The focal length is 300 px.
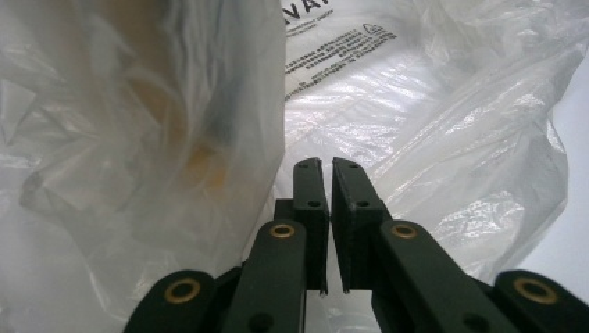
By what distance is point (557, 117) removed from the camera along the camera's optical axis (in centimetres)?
18.8

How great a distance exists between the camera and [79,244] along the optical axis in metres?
0.118

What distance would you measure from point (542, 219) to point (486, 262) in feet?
0.137

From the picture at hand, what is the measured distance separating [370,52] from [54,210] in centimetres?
21.7

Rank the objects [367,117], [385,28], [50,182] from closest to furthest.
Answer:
[50,182] → [367,117] → [385,28]

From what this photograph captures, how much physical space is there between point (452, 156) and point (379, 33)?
0.423 ft

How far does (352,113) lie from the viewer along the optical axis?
186mm

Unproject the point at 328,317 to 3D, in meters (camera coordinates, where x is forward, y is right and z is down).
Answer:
(0.096, 0.011, 0.048)

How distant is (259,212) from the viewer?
125 mm

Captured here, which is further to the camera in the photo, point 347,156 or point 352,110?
point 352,110

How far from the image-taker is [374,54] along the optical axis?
22.5 cm

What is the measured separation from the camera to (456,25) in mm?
211

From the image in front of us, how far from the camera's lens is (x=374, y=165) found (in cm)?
16.0

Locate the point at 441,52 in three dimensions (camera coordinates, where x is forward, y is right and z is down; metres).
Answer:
(0.222, 0.110, -0.085)

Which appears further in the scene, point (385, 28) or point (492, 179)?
point (385, 28)

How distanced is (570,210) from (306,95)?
148 mm

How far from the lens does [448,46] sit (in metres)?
0.220
